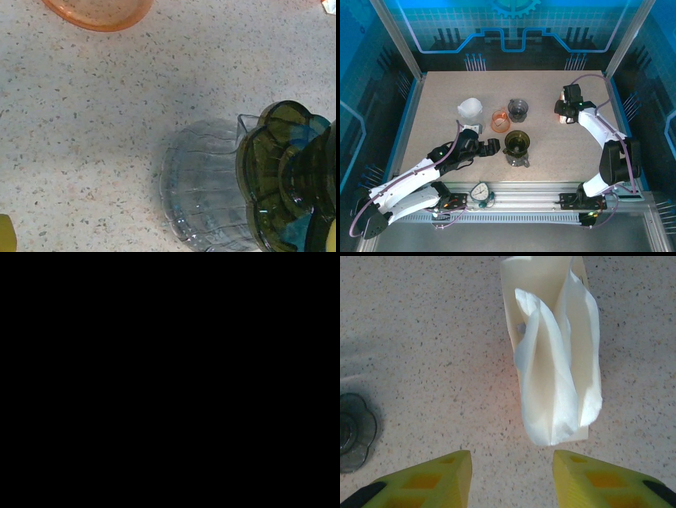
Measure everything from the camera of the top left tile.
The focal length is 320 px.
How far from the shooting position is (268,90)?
0.335 metres

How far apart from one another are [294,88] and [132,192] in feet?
0.736

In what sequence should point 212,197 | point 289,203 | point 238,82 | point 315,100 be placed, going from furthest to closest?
1. point 315,100
2. point 238,82
3. point 212,197
4. point 289,203

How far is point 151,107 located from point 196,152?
0.060 meters

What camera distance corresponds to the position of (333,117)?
0.384 metres

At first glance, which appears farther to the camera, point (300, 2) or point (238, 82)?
point (300, 2)

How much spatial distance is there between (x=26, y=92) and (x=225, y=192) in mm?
148

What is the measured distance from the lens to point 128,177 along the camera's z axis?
0.242 metres

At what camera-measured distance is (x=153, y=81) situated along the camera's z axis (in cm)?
26.7

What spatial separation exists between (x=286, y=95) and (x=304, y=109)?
15.9cm

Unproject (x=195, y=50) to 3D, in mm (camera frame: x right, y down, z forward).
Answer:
(26, -71, 296)

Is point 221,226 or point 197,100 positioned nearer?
point 221,226

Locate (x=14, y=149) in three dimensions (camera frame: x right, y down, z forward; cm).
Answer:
(-10.0, 1.5, 20.6)

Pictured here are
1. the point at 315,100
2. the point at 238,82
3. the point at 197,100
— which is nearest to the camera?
the point at 197,100

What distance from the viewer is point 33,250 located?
0.201 m

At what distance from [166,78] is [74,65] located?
0.079m

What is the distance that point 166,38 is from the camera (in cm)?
28.2

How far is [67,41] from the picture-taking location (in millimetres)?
236

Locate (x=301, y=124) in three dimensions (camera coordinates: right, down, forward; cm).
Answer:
(8.2, -0.1, 19.3)

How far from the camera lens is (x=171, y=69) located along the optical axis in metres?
0.279

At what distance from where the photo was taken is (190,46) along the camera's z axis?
0.294 meters

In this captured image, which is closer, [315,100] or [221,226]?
[221,226]

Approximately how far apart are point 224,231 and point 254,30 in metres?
0.226
